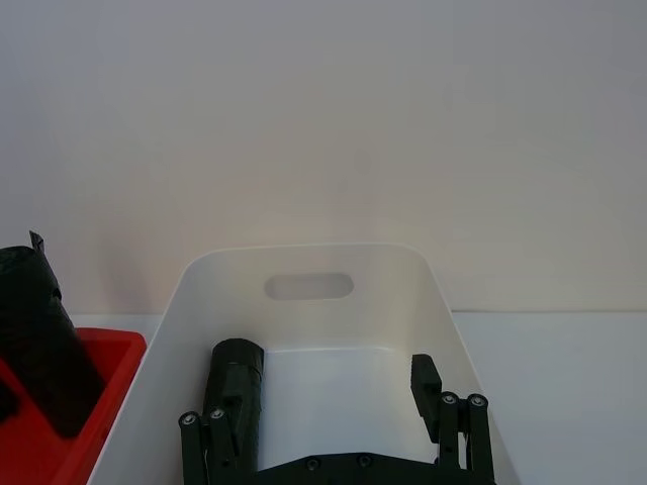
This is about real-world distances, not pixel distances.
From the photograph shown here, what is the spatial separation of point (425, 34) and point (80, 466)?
35.9 cm

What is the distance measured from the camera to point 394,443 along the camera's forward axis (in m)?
0.31

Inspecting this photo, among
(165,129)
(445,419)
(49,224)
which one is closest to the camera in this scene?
(445,419)

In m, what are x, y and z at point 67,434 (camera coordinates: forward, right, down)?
(0.316, -0.204, 0.154)

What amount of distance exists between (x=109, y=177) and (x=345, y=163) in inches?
8.15

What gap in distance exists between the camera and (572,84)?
0.954 ft

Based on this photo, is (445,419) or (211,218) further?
(211,218)

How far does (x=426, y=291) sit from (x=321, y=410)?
0.438 ft

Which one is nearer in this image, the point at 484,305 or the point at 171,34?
the point at 171,34

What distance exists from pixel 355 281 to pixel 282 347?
0.10 metres

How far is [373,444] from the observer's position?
0.31 m

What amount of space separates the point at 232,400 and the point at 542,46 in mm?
303

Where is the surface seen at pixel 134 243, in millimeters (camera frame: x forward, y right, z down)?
(387, -182, 0)

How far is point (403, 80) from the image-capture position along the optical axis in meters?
0.29

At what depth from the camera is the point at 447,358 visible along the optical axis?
221 millimetres

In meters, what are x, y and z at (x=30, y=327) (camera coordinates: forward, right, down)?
(0.261, -0.192, 0.056)

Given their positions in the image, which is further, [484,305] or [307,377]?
[484,305]

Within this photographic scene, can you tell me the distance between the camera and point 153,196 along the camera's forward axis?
358mm

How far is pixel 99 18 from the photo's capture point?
28.0 centimetres

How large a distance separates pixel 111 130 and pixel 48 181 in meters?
0.09

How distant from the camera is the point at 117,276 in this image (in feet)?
1.35

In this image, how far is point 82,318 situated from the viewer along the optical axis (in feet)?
1.43

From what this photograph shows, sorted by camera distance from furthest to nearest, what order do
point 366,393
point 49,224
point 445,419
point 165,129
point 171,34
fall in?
point 49,224 > point 366,393 > point 165,129 > point 171,34 > point 445,419
